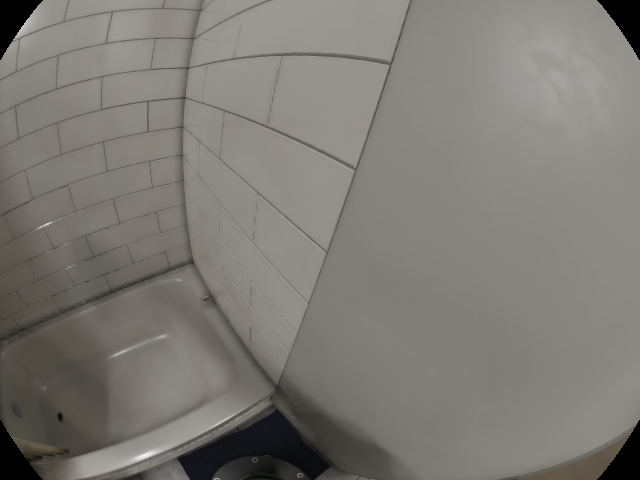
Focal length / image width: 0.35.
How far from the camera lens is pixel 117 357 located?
0.700m

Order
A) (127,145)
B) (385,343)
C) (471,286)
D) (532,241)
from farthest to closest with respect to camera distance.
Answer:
(127,145), (385,343), (471,286), (532,241)

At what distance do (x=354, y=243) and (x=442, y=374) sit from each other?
18.9 cm

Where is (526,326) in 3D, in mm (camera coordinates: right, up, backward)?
(178, -75, -120)

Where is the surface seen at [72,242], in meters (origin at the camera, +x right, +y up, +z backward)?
(-0.946, -0.010, -0.458)

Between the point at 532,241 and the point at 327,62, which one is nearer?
the point at 532,241

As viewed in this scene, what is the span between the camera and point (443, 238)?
16.6 cm

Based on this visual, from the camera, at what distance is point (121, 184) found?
54.7cm

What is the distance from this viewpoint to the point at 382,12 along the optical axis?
0.393 ft

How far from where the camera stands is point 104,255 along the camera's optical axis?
603 millimetres

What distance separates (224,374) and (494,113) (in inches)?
40.72

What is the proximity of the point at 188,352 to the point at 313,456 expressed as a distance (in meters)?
0.815

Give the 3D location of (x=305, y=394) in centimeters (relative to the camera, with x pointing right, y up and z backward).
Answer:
(-4.0, -42.4, -50.3)

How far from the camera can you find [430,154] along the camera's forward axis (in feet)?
0.501

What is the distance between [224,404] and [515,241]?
0.850 metres

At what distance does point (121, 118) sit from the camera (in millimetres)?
424

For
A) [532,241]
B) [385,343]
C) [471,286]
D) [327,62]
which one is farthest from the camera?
[385,343]

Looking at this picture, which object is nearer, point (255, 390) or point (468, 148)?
point (468, 148)

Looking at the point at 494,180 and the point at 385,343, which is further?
the point at 385,343

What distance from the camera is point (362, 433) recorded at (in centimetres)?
36.8

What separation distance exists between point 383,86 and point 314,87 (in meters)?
0.086

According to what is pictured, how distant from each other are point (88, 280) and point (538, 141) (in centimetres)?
128.2

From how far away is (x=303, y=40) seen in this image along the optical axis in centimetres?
18.9
